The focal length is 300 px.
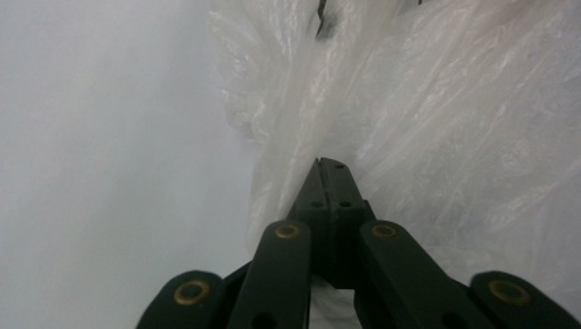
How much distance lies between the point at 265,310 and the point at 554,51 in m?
0.160

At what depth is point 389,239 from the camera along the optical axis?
0.224ft

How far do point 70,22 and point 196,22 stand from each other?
0.211 ft

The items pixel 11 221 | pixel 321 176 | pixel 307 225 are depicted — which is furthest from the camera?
pixel 11 221

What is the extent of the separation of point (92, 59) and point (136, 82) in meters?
0.026

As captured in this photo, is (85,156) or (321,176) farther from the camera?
(85,156)

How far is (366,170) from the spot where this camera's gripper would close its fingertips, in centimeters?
2.4

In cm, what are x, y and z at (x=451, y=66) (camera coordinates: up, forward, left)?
(4.2, 12.5, -6.8)

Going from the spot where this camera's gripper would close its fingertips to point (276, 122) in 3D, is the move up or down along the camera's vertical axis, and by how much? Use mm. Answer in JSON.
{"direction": "up", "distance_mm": 23}

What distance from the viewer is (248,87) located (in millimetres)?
115

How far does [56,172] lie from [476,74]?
0.608 feet

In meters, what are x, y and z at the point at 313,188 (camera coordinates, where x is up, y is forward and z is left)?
(-0.007, 0.092, -0.007)

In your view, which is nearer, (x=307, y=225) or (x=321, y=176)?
(x=307, y=225)

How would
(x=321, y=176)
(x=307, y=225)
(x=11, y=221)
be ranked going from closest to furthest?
(x=307, y=225) → (x=321, y=176) → (x=11, y=221)

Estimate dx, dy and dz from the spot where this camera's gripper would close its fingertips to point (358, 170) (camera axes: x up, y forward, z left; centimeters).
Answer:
(0.5, 1.0, -1.9)

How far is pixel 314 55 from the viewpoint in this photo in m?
0.121

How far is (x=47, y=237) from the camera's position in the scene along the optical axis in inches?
4.84

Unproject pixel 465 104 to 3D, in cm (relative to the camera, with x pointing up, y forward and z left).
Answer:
(2.6, 12.6, -7.4)

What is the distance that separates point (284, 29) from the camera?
12.0 centimetres

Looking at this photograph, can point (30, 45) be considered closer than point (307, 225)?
No

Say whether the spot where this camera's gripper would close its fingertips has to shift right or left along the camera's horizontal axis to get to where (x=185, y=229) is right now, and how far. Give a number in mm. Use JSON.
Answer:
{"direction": "left", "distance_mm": 51}

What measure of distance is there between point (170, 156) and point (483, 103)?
135 millimetres

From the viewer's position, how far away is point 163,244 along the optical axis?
11.7 centimetres

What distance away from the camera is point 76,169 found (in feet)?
0.417

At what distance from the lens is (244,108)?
0.367 ft

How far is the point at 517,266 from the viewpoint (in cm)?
13.0

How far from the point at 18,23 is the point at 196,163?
0.389 feet
